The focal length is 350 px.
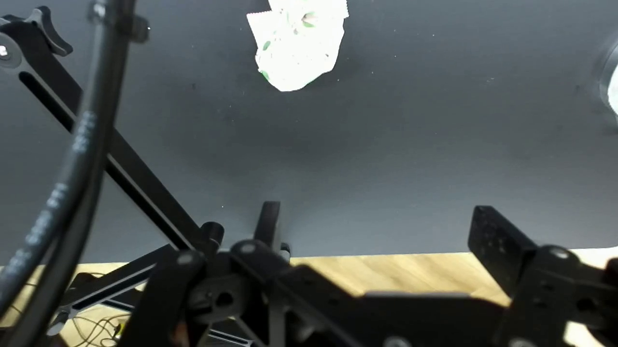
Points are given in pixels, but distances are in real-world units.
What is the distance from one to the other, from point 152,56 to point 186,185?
8.16 inches

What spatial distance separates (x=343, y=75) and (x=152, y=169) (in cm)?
32.4

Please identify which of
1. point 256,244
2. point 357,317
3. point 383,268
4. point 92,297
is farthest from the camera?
point 383,268

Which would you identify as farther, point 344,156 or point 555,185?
point 555,185

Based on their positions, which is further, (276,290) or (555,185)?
(555,185)

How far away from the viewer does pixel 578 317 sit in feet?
0.369

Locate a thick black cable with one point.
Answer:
(77, 145)

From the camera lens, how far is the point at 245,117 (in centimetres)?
50.5

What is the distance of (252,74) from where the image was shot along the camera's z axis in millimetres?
468

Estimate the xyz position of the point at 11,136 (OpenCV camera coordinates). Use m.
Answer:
(-0.432, -0.056, 0.512)

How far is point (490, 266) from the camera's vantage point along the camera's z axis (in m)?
0.144

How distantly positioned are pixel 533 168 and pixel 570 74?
0.156 metres

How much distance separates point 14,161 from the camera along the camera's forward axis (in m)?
0.536

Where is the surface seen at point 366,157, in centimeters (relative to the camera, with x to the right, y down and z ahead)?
(8.5, -2.7, 55.0)

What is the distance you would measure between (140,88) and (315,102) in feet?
0.772

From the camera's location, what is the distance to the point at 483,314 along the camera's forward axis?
0.090 meters

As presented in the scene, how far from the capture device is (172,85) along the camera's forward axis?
473 mm

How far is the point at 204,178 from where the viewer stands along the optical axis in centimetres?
56.3
